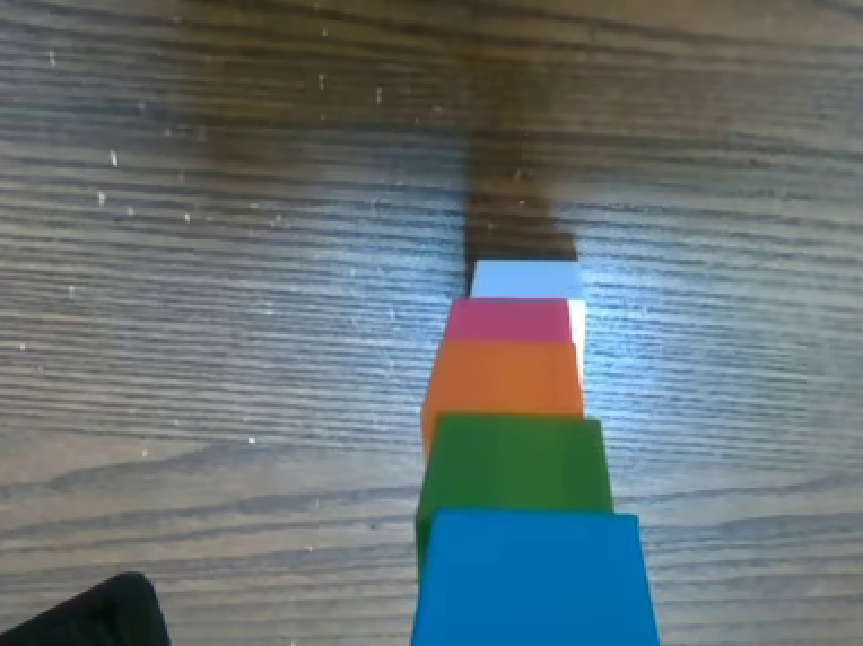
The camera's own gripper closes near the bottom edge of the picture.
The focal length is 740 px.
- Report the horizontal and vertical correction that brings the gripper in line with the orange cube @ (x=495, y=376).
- 0.2 inches to the left; 0.7 inches up
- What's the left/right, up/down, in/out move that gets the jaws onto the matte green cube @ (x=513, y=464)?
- 0.0 inches to the left; 0.5 inches up; 0.7 inches forward
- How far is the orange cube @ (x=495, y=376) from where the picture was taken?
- 5.0 inches
